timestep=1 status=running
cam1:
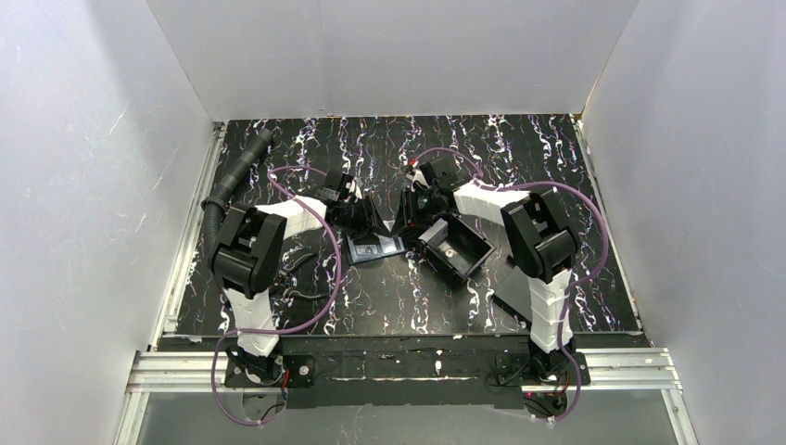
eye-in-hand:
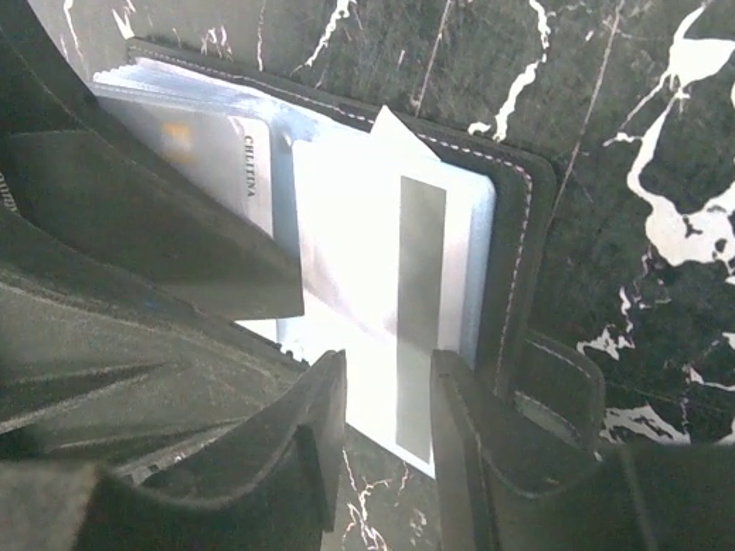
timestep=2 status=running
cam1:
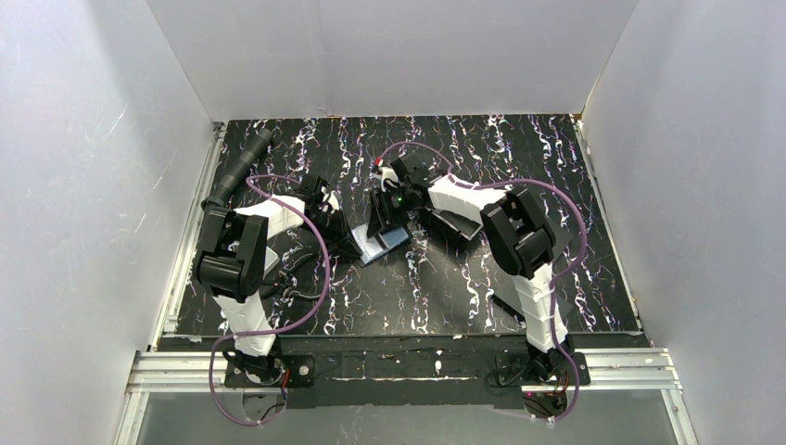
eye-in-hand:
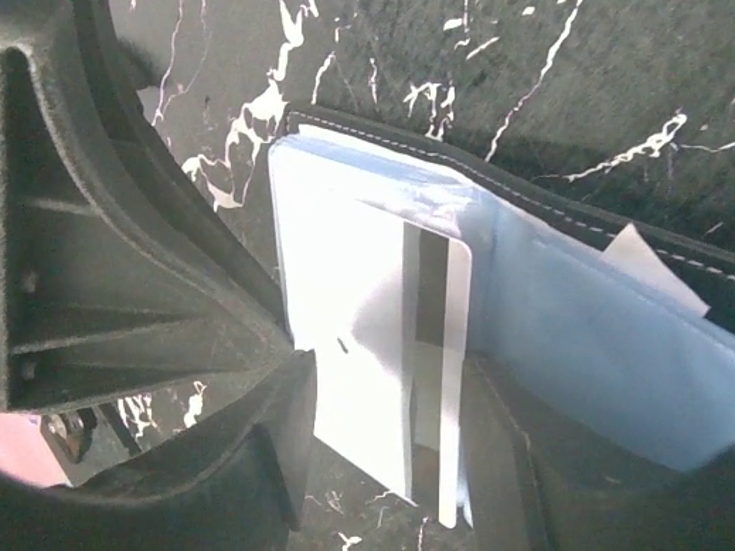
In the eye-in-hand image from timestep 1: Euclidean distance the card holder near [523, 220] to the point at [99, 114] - 11.3 cm
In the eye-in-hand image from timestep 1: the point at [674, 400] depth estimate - 12.1 cm
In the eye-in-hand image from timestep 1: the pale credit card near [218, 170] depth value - 17.1 cm
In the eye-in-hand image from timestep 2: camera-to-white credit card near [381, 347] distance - 15.7 cm
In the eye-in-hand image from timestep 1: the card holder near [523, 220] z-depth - 12.8 cm
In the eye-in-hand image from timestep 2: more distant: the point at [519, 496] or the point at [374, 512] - the point at [374, 512]
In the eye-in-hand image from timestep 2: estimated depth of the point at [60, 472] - 49.8 cm
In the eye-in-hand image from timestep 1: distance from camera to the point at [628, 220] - 11.4 cm
